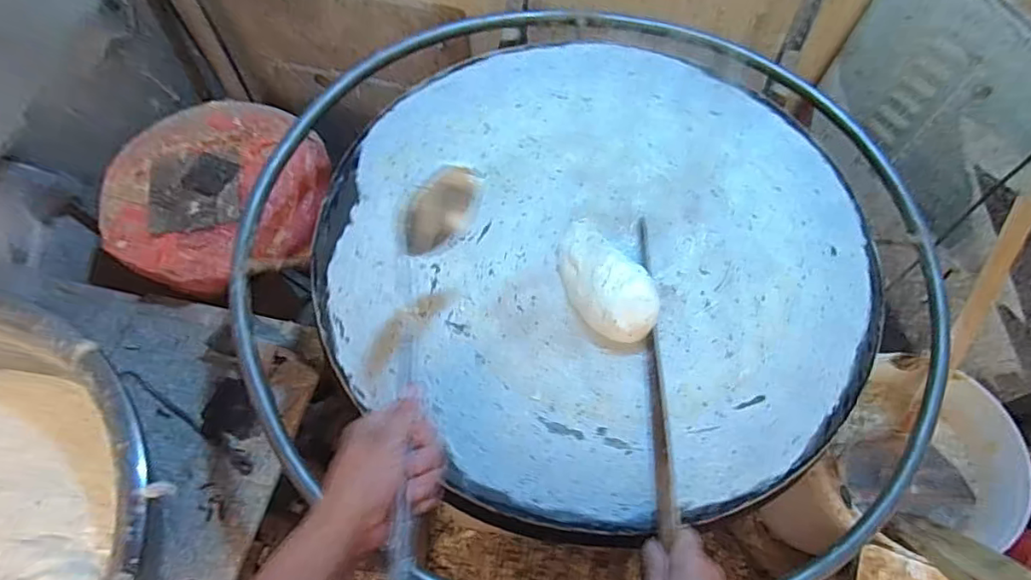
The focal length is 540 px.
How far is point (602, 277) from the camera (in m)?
0.555
